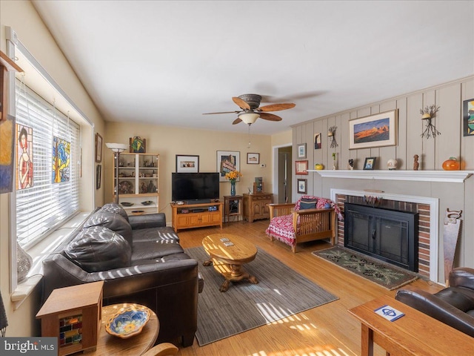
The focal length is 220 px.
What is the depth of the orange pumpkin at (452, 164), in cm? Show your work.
Edges: (441, 165), (460, 164)
Actual size ≈ 21.5 cm
Size in the image = √((460 − 441)² + (165 − 164)²) = 19 px
Depth = focal length × actual size / size in the image = 220 × 21.5 / 19 = 248.9 cm
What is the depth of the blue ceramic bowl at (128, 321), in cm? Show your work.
Edges: (107, 321), (148, 321)
Actual size ≈ 21.7 cm
Size in the image = 148 − 107 = 41 px
Depth = focal length × actual size / size in the image = 220 × 21.7 / 41 = 116.4 cm
